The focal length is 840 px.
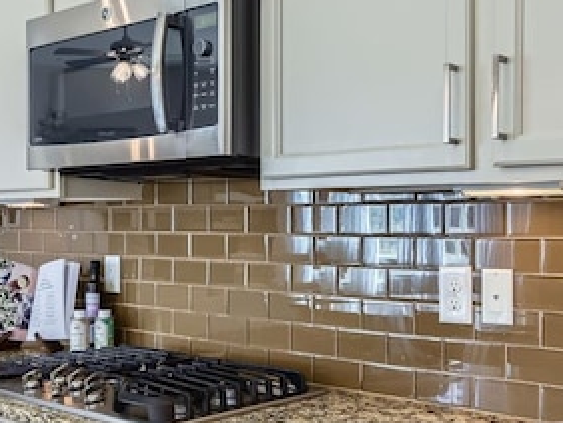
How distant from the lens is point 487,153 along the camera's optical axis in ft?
4.57

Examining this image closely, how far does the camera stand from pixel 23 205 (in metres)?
2.58

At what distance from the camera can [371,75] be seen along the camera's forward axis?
1.54 meters

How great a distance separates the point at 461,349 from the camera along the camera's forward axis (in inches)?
68.1

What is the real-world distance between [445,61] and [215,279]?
3.27 feet

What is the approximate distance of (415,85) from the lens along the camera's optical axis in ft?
4.85

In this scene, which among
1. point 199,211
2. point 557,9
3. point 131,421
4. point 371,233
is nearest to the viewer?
point 557,9

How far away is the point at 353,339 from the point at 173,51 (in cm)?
76

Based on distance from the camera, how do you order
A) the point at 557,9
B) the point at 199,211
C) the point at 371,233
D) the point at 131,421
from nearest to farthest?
the point at 557,9, the point at 131,421, the point at 371,233, the point at 199,211

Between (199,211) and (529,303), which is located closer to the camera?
(529,303)

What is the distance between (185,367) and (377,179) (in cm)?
71

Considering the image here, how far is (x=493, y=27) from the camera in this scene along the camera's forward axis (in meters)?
1.38

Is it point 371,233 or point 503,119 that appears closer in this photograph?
point 503,119

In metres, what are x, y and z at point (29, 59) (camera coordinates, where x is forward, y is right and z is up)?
(2.19, -0.66, 0.40)

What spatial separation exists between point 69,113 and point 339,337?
861 mm

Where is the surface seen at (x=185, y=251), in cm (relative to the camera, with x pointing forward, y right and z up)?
(229, -26, -11)

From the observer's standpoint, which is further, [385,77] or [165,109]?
[165,109]

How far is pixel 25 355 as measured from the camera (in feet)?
7.63

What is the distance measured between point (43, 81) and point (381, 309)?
104cm

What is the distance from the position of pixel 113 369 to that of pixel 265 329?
1.28 ft

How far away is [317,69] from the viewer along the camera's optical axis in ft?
5.34

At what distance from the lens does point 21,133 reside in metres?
2.28

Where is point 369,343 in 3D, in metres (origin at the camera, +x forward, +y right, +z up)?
(1.89, 0.20, -0.30)
